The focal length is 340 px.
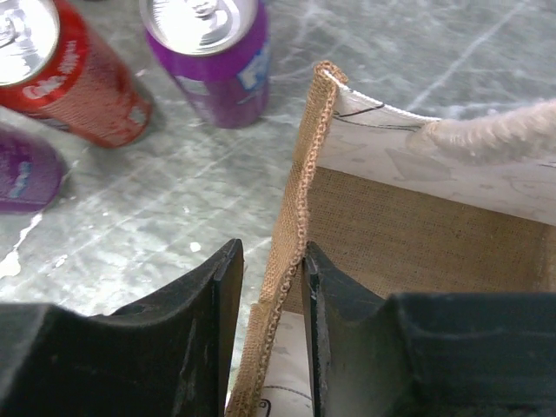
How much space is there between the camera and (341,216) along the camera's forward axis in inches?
10.74

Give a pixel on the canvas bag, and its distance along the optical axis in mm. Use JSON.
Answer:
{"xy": [408, 243], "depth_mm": 275}

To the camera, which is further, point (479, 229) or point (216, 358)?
point (479, 229)

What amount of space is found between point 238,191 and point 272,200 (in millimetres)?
28

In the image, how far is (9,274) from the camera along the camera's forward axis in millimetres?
264

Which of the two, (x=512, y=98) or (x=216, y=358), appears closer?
(x=216, y=358)

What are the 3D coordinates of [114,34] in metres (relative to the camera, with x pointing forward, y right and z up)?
(0.277, -0.139, 0.140)

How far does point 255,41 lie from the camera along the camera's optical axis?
0.173 metres

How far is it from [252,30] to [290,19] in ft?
0.439

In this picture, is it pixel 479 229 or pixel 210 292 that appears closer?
pixel 210 292

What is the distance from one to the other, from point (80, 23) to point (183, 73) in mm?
58

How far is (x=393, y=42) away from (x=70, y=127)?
25.1 centimetres

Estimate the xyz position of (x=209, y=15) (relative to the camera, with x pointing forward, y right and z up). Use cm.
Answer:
(16.3, -3.6, 9.2)

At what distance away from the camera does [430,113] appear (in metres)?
0.281

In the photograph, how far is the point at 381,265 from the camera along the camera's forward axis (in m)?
0.272

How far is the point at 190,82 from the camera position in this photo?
18.2 cm

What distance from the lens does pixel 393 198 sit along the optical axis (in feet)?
0.903

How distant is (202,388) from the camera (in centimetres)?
7.3
